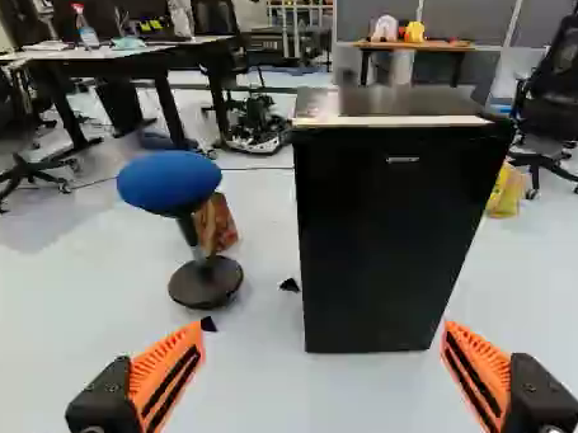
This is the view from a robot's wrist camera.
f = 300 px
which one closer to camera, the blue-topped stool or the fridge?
the fridge
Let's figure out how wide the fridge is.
45.0cm
